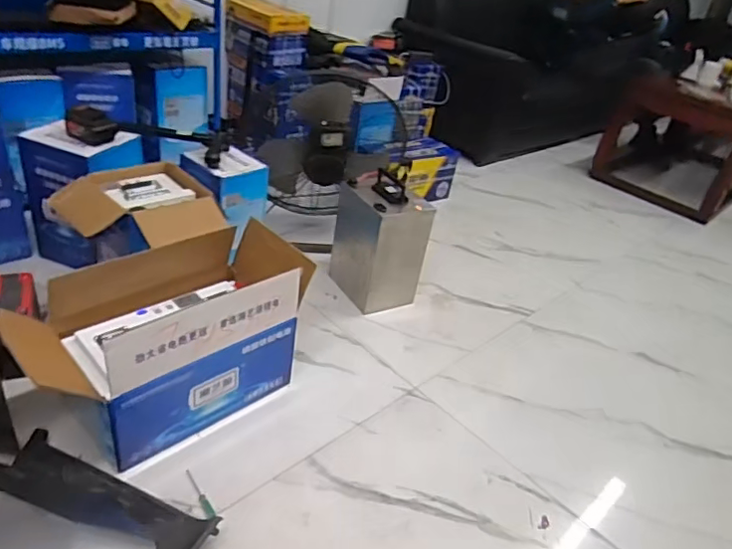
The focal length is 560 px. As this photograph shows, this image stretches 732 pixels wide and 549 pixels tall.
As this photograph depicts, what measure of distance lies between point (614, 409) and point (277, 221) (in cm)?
111.4

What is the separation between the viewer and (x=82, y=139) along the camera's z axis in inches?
55.63

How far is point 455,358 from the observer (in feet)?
5.040

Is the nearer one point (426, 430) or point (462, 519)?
point (462, 519)

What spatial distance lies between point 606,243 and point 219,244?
1448 mm

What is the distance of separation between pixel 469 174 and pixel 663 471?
1515 mm

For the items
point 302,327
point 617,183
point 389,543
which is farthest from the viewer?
point 617,183

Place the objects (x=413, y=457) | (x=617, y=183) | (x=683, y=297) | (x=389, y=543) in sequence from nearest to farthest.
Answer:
(x=389, y=543)
(x=413, y=457)
(x=683, y=297)
(x=617, y=183)

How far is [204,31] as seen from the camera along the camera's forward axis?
1.848 meters

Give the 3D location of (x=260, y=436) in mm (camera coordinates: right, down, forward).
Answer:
(-226, 345, 1178)

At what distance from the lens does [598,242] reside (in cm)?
205.2

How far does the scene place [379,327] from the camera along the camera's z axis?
1569 millimetres

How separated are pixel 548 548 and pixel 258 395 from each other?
0.670 m

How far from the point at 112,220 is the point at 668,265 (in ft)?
5.750

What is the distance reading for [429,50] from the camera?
2.468 meters

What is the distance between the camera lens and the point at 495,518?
1110 millimetres

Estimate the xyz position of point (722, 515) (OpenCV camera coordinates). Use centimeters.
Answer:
(73.5, 49.7, 114.6)

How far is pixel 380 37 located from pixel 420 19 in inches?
10.17

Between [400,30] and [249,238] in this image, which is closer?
[249,238]

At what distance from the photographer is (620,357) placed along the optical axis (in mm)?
1602

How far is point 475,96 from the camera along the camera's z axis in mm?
2467

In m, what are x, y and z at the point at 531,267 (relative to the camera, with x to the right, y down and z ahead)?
(0.597, -0.026, 2.012)

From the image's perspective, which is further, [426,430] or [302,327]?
[302,327]
